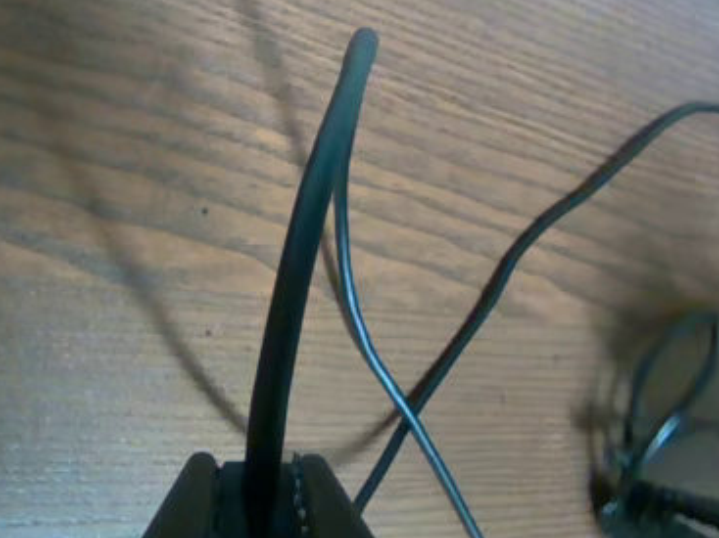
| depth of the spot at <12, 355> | 0.178 metres |
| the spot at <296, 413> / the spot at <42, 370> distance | 0.091 metres |
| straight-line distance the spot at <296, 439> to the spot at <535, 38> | 0.220 metres |
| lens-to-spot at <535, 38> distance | 0.318 metres |
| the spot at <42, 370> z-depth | 0.183 metres |
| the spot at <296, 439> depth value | 0.232 metres |
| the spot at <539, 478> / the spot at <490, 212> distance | 0.122 metres |
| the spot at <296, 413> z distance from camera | 0.232 metres |
